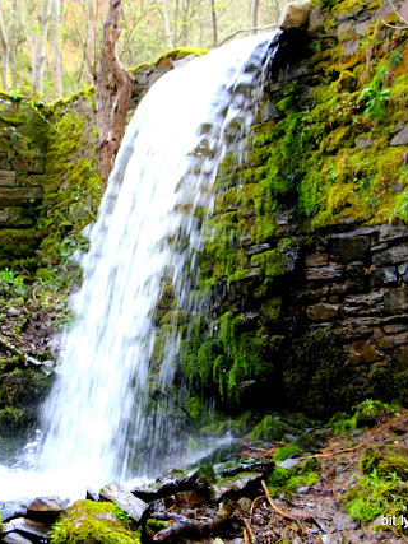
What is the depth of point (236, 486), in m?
2.461
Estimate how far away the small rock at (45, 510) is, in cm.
220.3
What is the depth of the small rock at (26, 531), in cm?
212.5
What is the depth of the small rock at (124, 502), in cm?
225.8
